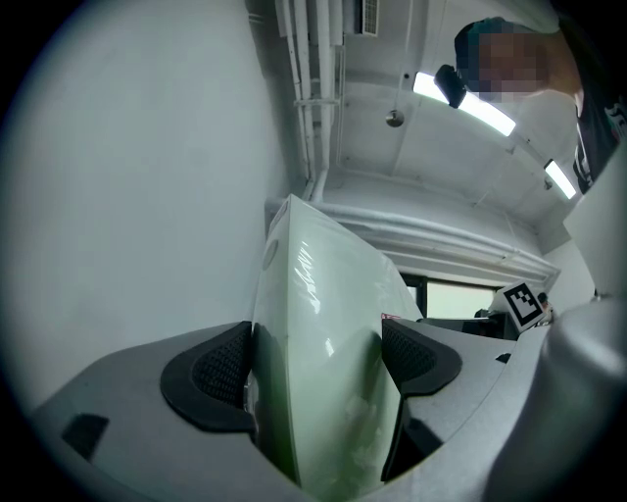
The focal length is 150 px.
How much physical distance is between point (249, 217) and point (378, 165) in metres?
1.890

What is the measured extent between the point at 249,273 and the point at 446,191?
3024 mm

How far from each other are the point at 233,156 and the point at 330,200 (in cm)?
112.7

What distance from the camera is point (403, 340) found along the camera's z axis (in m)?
0.066

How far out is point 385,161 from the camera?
1.800 m

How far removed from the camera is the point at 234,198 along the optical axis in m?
0.954

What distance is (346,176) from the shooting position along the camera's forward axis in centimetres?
189.3

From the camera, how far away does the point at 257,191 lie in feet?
3.937

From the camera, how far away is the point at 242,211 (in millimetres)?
1071

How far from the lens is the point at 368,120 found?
1.373 meters

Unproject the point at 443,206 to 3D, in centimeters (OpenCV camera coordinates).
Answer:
(181.8, -62.6, 167.5)

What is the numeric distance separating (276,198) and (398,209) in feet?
4.645

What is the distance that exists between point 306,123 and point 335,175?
0.852m

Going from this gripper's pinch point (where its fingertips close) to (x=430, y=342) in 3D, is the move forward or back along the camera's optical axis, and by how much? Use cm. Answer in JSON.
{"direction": "back", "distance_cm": 6.1}

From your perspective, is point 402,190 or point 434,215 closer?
point 434,215

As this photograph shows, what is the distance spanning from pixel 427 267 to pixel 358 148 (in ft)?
5.831

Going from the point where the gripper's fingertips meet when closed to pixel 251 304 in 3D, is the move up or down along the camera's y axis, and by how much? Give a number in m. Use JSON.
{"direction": "down", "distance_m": 0.513}

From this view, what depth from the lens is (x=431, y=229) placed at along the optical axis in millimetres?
1184

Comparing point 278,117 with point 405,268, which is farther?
point 405,268

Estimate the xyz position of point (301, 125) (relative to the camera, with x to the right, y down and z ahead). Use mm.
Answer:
(-137, -1200, 1177)

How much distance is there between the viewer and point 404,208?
5.415 feet

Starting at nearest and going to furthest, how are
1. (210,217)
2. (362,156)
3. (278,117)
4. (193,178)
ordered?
(193,178) < (210,217) < (278,117) < (362,156)

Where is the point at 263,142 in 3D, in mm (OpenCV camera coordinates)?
(-455, -937, 1081)

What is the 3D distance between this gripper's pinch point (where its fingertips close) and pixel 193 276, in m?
0.951

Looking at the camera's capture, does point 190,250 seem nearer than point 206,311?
Yes

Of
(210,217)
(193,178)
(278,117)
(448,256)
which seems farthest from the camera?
(448,256)

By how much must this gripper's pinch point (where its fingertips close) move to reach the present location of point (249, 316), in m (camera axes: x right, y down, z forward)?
(-0.701, 0.639, 1.292)
